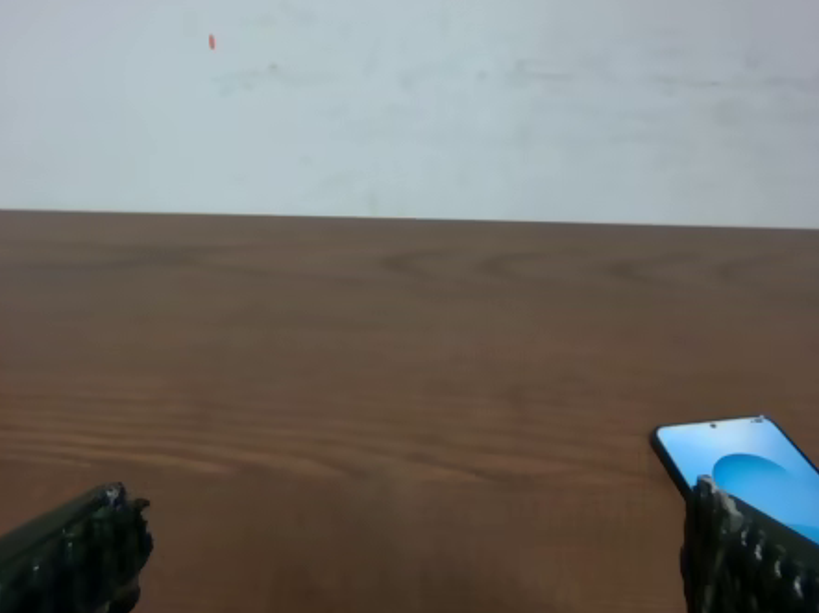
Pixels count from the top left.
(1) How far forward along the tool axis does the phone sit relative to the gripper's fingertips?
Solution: 19.0 centimeters
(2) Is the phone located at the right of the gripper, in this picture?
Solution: yes
